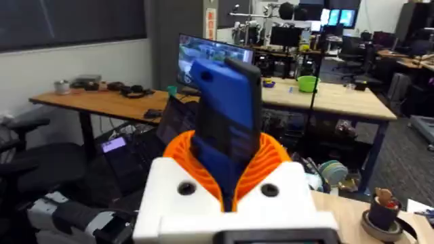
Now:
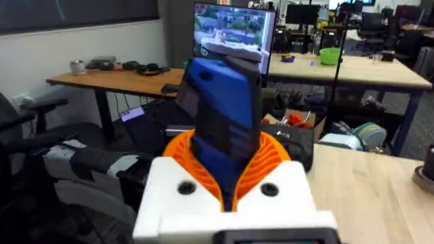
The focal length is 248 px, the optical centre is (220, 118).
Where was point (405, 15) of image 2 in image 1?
[381, 41]
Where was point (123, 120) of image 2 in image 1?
[104, 151]
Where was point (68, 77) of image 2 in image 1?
[52, 97]
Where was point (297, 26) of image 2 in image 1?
[281, 47]
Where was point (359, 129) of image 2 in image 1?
[324, 165]
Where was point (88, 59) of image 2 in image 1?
[73, 78]
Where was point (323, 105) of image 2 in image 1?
[301, 129]
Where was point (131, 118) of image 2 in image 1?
[112, 149]
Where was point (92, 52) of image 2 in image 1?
[77, 71]
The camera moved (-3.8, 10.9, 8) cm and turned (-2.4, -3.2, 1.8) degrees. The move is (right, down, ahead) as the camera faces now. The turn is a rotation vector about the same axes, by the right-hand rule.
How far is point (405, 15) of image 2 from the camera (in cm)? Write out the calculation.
In image 1: (381, 41)
Lens distortion: small
With the camera's turn undone = (381, 41) rotated by (2.4, 3.2, -1.8) degrees = (401, 21)
Parallax in y = 21 - 15 = 6 px, too small to triangulate
Depth: about 587.6 cm
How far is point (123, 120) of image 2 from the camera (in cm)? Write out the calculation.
In image 1: (104, 151)
Lens distortion: small
With the camera's turn undone = (104, 151) rotated by (2.4, 3.2, -1.8) degrees = (122, 143)
Parallax in y = 143 - 120 = 23 px
Pixels from centre = 143 - 118 = 25 px
Depth = (focal length * move down - pixels from centre * move ahead) / parallax = (248 * 10.9 - 25 * 8) / 23 = (2703.2 - 200) / 23 = 2503.2 / 23 = 108.8 cm
